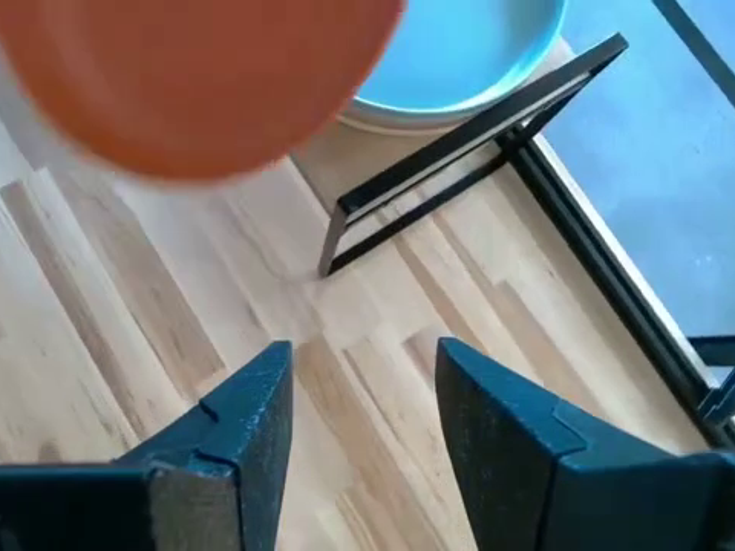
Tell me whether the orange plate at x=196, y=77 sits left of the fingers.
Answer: Yep.
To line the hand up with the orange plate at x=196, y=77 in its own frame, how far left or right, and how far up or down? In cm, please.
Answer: Left 6.1 centimeters / up 6.1 centimeters.
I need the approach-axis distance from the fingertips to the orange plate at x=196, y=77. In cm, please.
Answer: Approximately 12.0 centimeters.
